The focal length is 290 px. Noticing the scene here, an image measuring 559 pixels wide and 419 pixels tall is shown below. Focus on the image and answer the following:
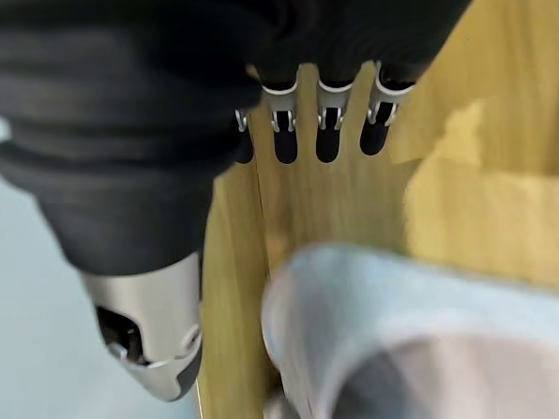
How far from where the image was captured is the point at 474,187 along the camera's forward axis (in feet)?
0.577

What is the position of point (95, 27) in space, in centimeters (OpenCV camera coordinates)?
(-2.3, -2.3, 3.7)

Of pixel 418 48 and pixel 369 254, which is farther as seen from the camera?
pixel 369 254

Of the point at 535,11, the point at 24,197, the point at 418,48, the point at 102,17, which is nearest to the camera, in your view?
the point at 102,17

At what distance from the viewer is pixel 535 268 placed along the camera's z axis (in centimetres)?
16.7

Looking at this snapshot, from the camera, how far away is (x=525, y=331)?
0.519ft

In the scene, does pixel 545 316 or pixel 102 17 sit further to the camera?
pixel 545 316

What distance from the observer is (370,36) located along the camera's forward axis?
2.50 inches

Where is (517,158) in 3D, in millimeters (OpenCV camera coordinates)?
(131, -28, 165)

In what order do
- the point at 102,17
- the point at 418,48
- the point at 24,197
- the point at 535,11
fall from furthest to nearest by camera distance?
the point at 24,197, the point at 535,11, the point at 418,48, the point at 102,17

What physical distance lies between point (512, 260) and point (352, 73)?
6.22 inches

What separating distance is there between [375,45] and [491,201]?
149 millimetres

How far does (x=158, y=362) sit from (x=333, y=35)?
8.4cm

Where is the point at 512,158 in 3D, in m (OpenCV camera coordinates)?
(0.129, -0.028, 0.166)

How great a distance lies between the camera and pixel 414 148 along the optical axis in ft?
0.616

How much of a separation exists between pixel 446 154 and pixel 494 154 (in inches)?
0.93

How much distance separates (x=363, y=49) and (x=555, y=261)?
6.84 inches

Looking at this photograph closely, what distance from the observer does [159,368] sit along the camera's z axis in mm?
71

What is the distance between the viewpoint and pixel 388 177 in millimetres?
195

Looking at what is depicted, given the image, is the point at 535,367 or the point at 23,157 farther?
the point at 535,367

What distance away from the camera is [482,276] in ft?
0.587

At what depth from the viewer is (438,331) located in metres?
0.167

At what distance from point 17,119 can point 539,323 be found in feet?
0.729
